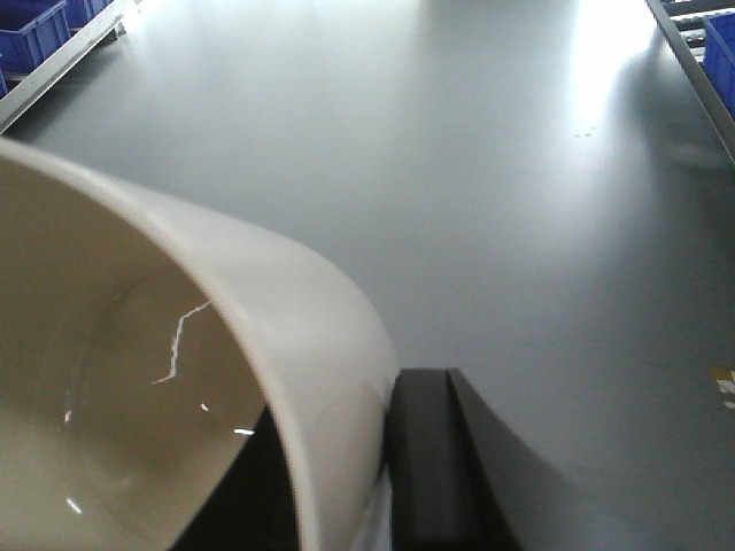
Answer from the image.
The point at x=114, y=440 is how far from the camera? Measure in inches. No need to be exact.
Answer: approx. 6 in
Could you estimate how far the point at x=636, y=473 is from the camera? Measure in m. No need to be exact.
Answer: approx. 1.09 m
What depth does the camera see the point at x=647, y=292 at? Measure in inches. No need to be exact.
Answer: approx. 55 in
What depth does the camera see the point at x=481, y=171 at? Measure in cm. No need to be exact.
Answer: approx. 183 cm
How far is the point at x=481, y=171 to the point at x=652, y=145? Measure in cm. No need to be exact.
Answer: approx. 54 cm
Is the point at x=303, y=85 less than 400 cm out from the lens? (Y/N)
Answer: Y
